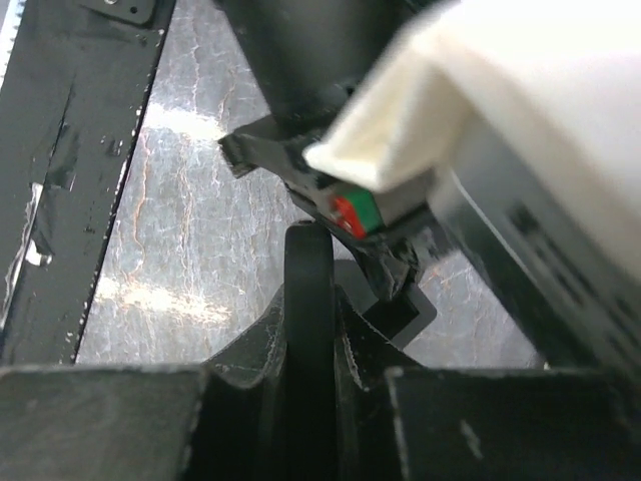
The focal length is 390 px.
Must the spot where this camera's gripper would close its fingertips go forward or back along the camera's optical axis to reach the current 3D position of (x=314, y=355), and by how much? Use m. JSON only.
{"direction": "back", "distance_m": 0.059}

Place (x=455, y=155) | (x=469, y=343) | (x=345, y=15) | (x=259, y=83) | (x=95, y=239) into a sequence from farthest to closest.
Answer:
(x=469, y=343)
(x=95, y=239)
(x=259, y=83)
(x=345, y=15)
(x=455, y=155)

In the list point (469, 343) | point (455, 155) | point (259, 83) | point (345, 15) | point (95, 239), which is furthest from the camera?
point (469, 343)

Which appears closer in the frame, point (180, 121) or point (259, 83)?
point (259, 83)

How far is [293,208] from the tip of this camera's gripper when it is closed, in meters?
0.218

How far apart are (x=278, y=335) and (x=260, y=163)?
52mm

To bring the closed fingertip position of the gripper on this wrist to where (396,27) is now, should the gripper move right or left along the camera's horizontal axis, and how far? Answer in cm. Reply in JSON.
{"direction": "right", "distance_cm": 1.9}

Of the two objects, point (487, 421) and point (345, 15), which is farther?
point (345, 15)

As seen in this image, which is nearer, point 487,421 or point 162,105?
point 487,421

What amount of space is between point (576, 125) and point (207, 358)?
36.0cm

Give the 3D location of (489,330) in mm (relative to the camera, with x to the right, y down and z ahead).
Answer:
(167, 87, 380)

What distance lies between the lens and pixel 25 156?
0.334m

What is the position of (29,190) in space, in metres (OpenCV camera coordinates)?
(-0.250, -0.044, 0.334)

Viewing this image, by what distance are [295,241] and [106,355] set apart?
1.066ft

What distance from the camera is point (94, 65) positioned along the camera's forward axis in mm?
341

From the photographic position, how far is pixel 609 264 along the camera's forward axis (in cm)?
3.8

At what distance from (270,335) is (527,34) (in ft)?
0.267

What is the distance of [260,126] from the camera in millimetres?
115

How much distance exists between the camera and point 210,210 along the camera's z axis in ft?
1.161

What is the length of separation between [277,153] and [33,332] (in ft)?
1.167

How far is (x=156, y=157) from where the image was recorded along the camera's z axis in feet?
1.145

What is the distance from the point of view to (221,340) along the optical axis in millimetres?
354

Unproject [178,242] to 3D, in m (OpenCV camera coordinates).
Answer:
(-0.125, 0.001, 0.351)

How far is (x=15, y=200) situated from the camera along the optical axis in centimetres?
33.3

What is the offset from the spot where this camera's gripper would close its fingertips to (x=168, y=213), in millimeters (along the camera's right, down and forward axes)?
(-132, -45, 201)

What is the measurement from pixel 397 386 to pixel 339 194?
0.042m

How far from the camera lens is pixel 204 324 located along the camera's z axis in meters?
0.353
